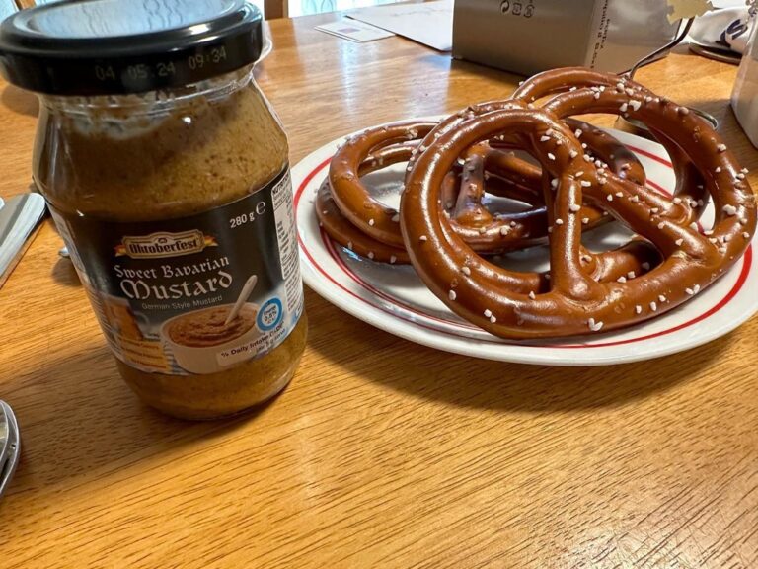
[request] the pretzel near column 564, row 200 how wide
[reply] around 4.7 in
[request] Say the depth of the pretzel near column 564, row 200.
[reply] around 11.9 in
